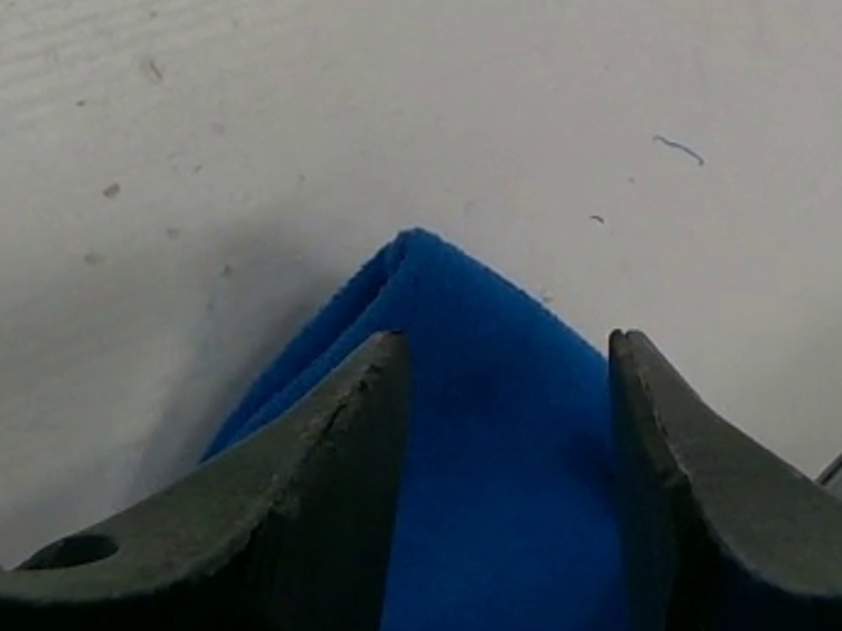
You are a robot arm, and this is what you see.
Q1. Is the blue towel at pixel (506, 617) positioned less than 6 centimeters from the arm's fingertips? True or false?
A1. false

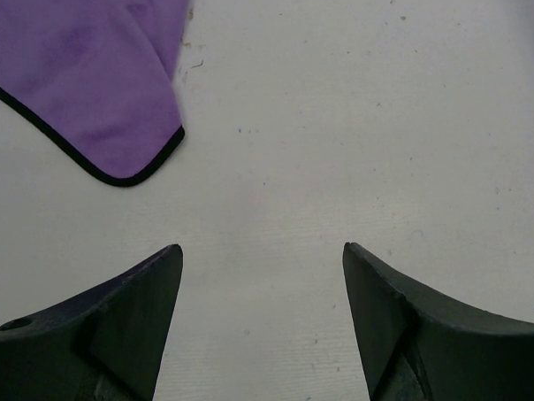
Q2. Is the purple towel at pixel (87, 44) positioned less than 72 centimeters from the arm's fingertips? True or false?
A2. true

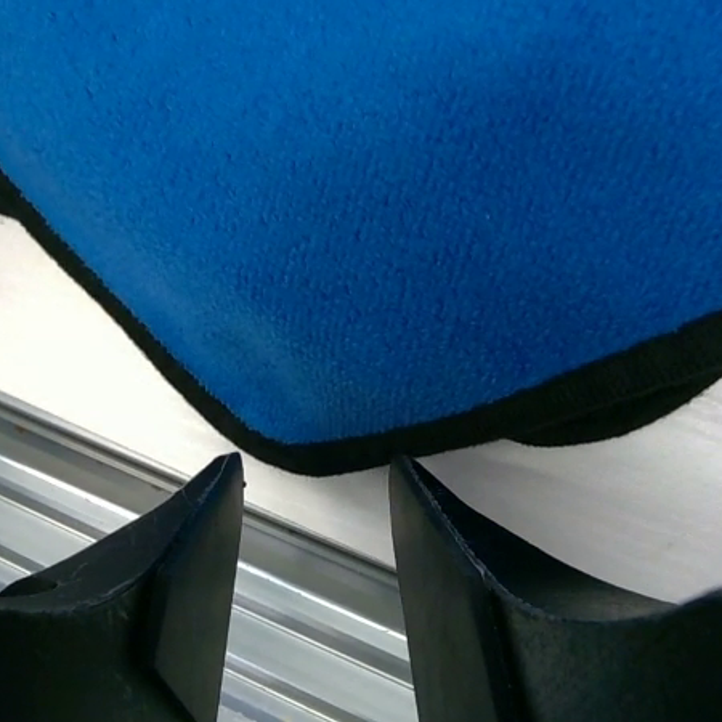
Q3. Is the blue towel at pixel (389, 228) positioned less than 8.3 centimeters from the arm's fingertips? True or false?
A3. true

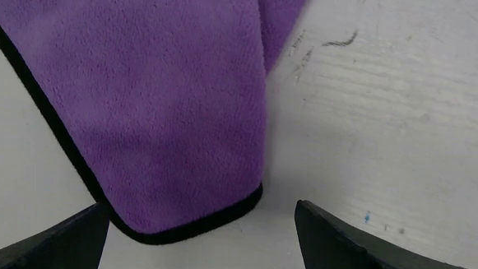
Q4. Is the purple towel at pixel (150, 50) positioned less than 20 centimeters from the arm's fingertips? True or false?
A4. true

